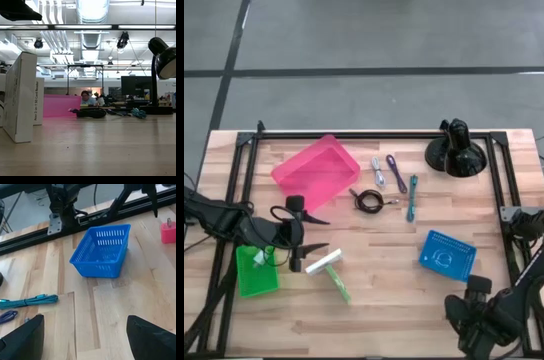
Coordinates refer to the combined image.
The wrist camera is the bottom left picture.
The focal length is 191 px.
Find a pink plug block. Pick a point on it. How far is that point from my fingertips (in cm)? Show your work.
Where the fingertips would meet: at (86, 323), depth ~ 11.0 cm
Pink plug block: at (168, 231), depth ~ 43.7 cm
Forward = object depth - fingertip depth = 43.7 - 11.0 = 32.7 cm
Right of the fingertips ~ 21.9 cm
Down from the fingertips ~ -15.4 cm
Straight-line distance = sqrt(forward**2 + right**2 + down**2) = sqrt(32.7**2 + 21.9**2 + (-15.4)**2) = 42.3 cm
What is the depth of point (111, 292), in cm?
40.0
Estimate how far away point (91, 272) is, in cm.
43.4
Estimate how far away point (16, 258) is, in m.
0.63
